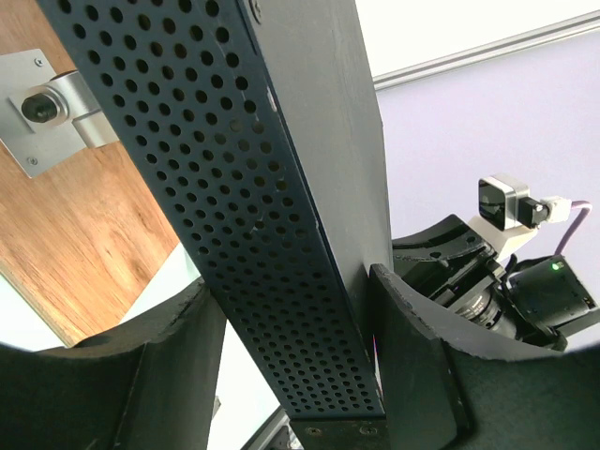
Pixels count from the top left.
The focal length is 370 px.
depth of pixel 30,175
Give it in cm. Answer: 33.0 cm
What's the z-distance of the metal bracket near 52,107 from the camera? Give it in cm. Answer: 31.5 cm
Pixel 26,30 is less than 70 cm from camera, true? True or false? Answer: true
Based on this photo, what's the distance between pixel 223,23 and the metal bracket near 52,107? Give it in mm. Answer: 322 mm
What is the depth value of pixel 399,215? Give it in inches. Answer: 36.4 in
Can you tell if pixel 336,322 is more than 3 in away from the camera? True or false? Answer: true
